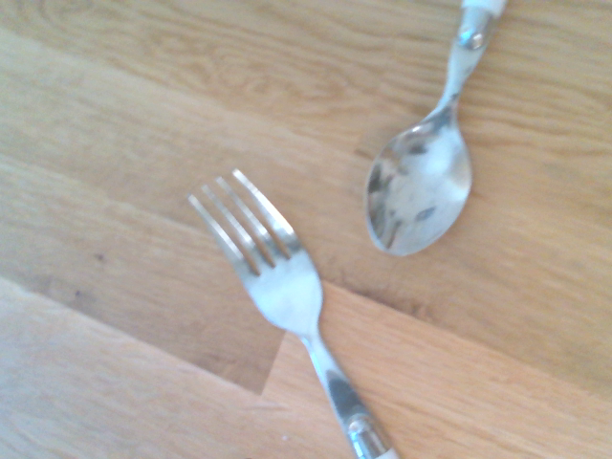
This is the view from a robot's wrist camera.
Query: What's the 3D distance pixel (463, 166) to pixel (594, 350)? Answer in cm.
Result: 7.4 cm
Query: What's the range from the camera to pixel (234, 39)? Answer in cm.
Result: 22.3 cm
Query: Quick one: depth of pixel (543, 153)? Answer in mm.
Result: 200 mm
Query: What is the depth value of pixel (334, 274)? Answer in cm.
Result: 21.0 cm
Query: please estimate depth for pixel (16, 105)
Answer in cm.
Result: 23.8 cm
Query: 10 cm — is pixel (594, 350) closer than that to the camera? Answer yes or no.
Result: no
